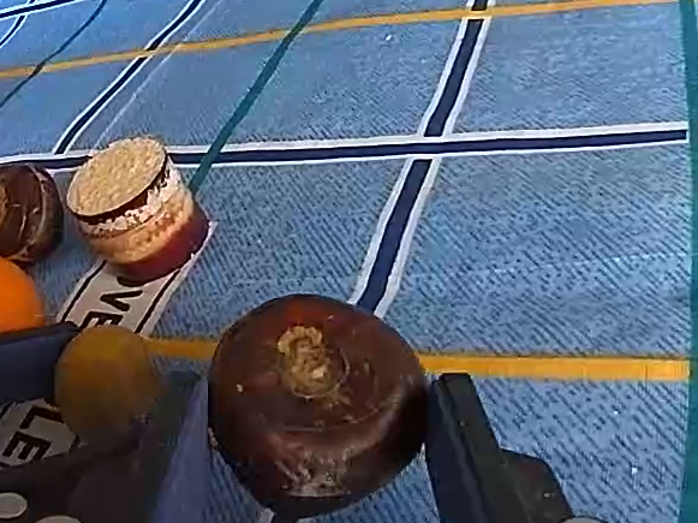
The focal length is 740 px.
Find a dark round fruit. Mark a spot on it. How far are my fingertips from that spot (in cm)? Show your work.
Where the fingertips would meet: pixel (319, 406), depth ~ 12.9 cm
Dark round fruit: pixel (316, 400), depth ~ 11.3 cm
Forward = object depth - fingertip depth = 11.3 - 12.9 = -1.6 cm
Right of the fingertips ~ -0.1 cm
Down from the fingertips ~ -0.6 cm
Straight-line distance = sqrt(forward**2 + right**2 + down**2) = sqrt((-1.6)**2 + (-0.1)**2 + (-0.6)**2) = 1.7 cm
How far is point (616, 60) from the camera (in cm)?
21.6
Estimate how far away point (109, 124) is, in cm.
28.8
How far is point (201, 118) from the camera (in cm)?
27.2
